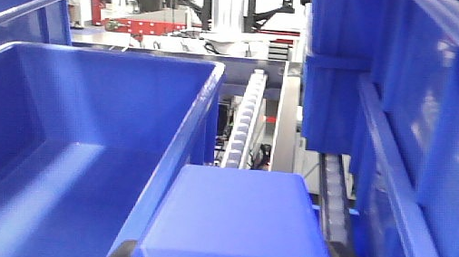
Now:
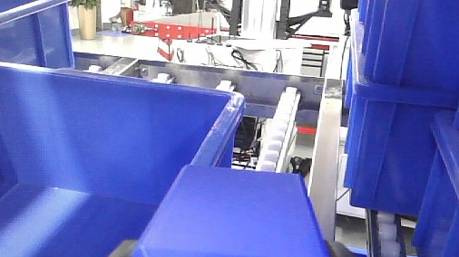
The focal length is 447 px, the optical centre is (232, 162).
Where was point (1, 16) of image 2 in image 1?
[19, 9]
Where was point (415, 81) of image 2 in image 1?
[346, 52]
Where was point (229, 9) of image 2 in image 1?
[200, 6]
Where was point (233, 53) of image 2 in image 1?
[206, 46]
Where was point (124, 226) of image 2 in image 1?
[135, 168]
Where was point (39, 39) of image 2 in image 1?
[46, 29]
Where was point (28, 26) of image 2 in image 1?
[37, 18]
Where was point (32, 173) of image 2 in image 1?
[57, 132]
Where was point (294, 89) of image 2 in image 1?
[261, 70]
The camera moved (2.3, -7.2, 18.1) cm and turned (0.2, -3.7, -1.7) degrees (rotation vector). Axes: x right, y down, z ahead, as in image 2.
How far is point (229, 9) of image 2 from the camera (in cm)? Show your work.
Same point in image 1: (200, 6)
Lens distortion: small
Corrected for the turn = (200, 6) rotated by (-0.2, 3.7, 1.7) degrees = (234, 8)
Shift in x = 234 - 229 = 5 px, too small to triangulate
Estimated depth: about 229.4 cm
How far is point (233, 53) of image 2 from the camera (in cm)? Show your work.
Same point in image 1: (206, 46)
Lens distortion: small
Corrected for the turn = (206, 46) rotated by (-0.2, 3.7, 1.7) degrees = (238, 48)
Shift in x = 238 - 233 = 5 px, too small to triangulate
Estimated depth: about 173.8 cm
